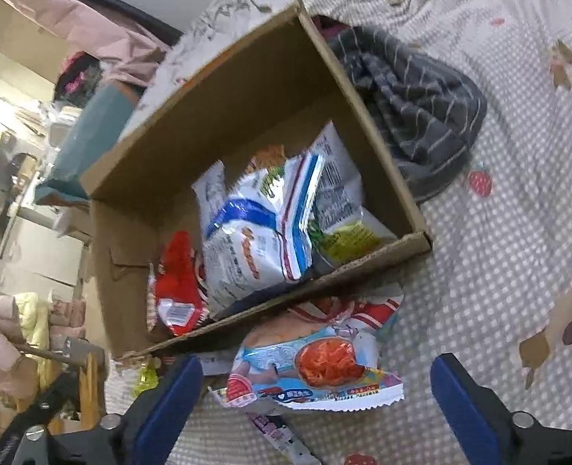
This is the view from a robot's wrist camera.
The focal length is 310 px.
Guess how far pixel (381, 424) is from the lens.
Depth: 16.2 centimeters.
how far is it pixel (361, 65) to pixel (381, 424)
Roughly 30.9 centimeters.
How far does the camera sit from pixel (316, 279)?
It's roughly 15.2 centimeters from the lens.
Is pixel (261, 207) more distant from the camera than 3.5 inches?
Yes
